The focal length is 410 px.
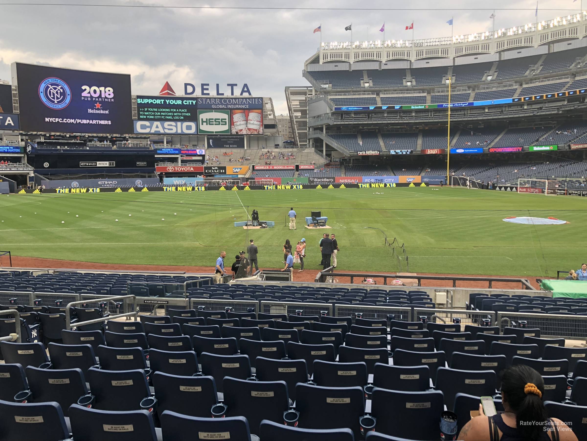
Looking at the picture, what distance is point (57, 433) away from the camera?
3428 mm

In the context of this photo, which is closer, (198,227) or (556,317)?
(556,317)

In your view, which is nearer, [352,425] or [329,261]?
[352,425]

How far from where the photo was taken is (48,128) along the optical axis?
75188 mm

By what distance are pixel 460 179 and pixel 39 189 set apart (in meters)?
71.1

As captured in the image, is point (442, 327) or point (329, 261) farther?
point (329, 261)

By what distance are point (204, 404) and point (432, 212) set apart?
33.8m

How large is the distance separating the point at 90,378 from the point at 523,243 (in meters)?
25.2

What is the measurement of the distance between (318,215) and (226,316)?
2293cm

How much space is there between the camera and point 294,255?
21.5 metres

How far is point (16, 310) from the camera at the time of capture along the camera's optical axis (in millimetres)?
6762

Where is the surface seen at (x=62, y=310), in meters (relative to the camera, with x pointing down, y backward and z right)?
(1.95, -8.77, -4.99)

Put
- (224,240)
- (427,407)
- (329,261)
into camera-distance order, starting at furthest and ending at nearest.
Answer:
(224,240) > (329,261) > (427,407)

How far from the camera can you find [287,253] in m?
19.2

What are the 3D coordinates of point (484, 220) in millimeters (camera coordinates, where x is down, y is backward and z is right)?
(9, -30891, 14589)

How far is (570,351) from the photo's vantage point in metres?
6.05

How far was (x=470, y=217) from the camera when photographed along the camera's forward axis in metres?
32.4

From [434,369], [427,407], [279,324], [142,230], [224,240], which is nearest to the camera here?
[427,407]

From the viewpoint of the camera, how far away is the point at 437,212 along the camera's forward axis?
3525cm

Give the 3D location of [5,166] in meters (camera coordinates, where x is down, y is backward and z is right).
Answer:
(-9.28, -70.06, -49.79)

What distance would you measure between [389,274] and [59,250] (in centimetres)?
2079

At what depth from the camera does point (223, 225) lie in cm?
3155

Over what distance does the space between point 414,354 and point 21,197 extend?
2495 inches
